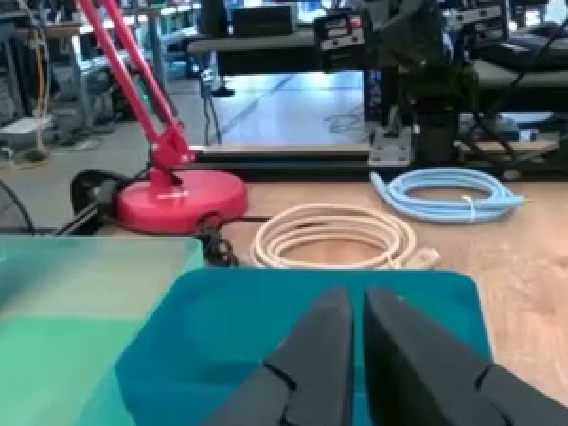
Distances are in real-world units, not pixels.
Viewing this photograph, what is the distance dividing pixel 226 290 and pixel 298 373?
0.326 m

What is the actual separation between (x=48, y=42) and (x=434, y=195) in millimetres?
3362

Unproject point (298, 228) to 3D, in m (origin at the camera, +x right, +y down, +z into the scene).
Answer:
(0.015, 0.015, 0.617)

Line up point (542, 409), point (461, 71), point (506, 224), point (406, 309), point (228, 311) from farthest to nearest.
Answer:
point (461, 71) > point (506, 224) > point (228, 311) > point (406, 309) > point (542, 409)

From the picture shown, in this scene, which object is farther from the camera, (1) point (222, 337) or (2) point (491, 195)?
(2) point (491, 195)

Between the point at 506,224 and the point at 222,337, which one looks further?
the point at 506,224

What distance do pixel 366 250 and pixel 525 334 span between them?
0.174 metres

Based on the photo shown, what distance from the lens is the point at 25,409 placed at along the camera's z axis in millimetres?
381

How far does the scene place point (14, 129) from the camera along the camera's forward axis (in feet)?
10.809

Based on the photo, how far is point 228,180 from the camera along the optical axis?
2.335 feet

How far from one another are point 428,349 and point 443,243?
501mm

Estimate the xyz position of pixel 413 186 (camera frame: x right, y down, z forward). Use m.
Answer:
(0.144, -0.030, 0.678)

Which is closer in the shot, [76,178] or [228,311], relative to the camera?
[228,311]

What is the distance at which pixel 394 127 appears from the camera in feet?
2.538

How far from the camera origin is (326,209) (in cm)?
64.9

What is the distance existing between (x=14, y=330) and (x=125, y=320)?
3.40 inches

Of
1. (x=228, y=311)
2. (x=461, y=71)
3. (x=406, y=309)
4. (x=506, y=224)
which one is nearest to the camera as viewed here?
(x=406, y=309)

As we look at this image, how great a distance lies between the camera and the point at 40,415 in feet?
1.234

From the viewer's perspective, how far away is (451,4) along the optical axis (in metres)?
0.553

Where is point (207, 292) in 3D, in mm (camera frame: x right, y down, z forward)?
(-48, 50, 391)

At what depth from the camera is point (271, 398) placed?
0.218 feet

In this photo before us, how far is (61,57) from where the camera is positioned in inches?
139.04

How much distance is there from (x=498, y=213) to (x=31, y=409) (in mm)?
445
